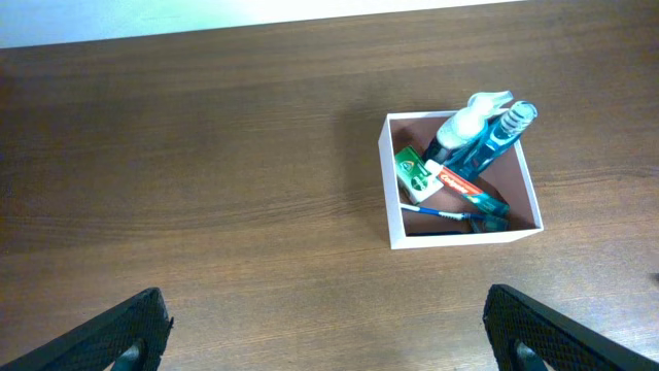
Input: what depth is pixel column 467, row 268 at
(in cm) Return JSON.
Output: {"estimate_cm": 52.2}
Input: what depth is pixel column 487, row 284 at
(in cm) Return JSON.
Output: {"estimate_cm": 51.4}
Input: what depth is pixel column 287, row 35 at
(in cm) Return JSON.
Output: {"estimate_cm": 67.6}
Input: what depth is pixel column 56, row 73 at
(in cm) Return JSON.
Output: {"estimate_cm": 64.3}
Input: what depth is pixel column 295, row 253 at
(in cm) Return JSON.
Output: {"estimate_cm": 52.8}
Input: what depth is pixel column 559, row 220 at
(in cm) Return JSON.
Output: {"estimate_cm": 54.9}
